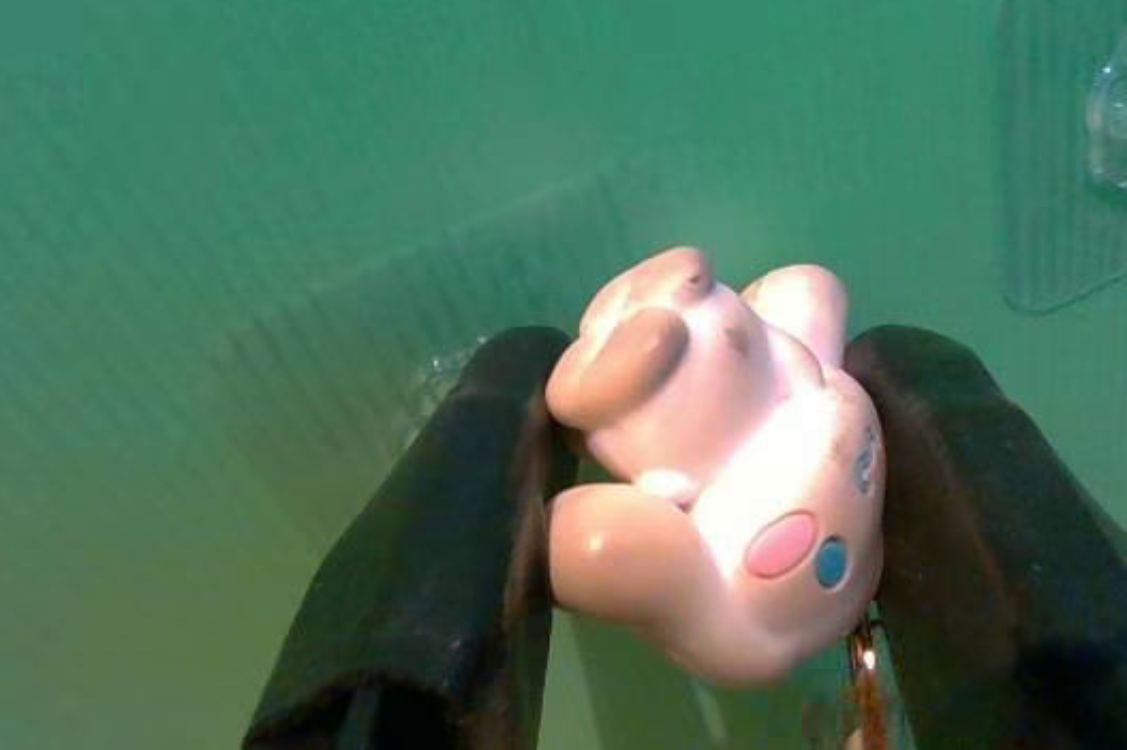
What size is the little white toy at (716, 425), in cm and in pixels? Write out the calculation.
Real span ≈ 3.5 cm
Edges: (716, 283), (716, 682)
Span in pixels = 682 − 283 = 399 px
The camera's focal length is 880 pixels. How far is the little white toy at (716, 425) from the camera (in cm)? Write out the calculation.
Depth = focal length × real span ÷ span in pixels = 880 × 3.5 ÷ 399 = 7.7 cm
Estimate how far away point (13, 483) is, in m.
0.104
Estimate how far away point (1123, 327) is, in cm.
13.4
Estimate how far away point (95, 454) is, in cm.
10.4
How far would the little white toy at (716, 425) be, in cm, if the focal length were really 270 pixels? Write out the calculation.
Depth = focal length × real span ÷ span in pixels = 270 × 3.5 ÷ 399 = 2.4 cm
